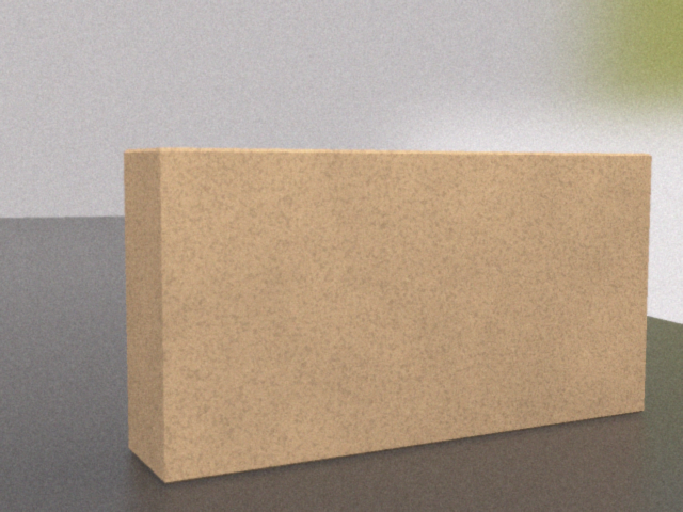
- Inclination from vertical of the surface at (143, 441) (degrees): 0 degrees
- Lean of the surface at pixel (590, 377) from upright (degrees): 0 degrees
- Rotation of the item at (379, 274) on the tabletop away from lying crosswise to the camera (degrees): 27 degrees
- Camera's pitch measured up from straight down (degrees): 85 degrees
